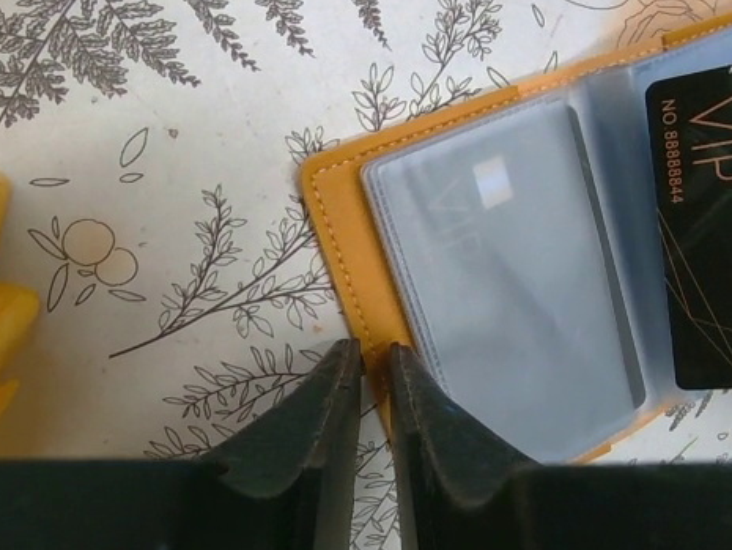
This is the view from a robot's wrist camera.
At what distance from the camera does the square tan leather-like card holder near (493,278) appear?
Estimated at 15.4 centimeters.

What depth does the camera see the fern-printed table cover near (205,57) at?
Depth: 13.1 centimeters.

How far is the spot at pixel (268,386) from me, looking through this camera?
14.7 centimeters from the camera.

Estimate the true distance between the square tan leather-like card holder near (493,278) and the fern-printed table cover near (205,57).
Roughly 8.4 centimeters in a straight line.

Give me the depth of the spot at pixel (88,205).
Depth: 12.9 centimeters.

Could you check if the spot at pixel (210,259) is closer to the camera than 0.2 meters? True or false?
True

